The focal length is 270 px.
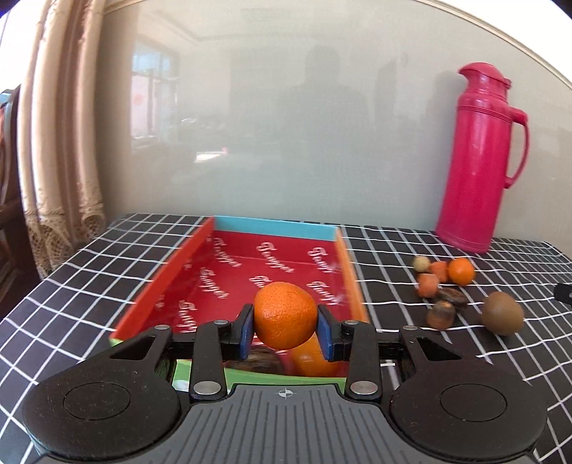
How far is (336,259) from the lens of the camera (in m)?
0.323

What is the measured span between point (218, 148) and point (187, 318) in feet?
1.264

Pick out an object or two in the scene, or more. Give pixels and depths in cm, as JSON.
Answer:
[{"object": "fuzzy brown kiwi", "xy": [502, 318], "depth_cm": 21.7}, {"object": "smaller orange mandarin", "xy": [461, 271], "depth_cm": 31.9}, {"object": "white grid", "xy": [71, 285], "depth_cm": 26.7}, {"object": "shallow red cardboard box", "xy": [171, 285], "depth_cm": 23.8}]

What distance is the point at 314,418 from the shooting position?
50 mm

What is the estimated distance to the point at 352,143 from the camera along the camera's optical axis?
0.500 meters

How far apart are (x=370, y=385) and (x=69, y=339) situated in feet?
0.913

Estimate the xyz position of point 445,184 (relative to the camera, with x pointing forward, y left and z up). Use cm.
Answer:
(51.6, -36.3, 14.0)

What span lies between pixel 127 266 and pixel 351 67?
53.3 centimetres

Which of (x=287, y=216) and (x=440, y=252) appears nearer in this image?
(x=440, y=252)

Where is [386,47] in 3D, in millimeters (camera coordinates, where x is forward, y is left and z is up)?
(405, -207, 409)

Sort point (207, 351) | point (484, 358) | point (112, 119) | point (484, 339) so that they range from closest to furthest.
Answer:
point (207, 351), point (484, 358), point (484, 339), point (112, 119)

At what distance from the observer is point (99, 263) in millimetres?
324

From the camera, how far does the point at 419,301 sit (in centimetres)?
30.0

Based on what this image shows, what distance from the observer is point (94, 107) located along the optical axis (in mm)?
463

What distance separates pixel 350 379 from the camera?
65 millimetres

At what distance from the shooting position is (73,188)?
0.463 m

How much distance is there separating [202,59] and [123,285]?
462mm

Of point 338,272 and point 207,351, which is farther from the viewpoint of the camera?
point 338,272
